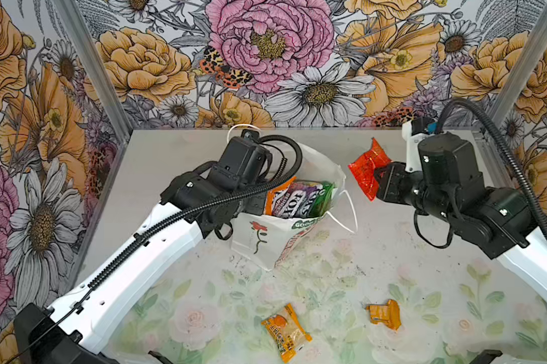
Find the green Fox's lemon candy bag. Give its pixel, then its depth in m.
(321, 202), 0.834 m
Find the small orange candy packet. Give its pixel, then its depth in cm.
(388, 313), 85.4 cm
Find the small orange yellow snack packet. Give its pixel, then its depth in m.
(289, 335), 0.816 m
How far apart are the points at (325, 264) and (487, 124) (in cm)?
59.3
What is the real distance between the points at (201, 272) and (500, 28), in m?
0.994
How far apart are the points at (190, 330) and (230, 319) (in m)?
0.089
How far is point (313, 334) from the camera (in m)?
0.839
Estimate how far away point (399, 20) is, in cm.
99.0
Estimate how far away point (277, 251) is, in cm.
84.2
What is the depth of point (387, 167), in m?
0.617
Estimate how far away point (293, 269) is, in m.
0.932
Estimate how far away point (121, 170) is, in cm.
114.2
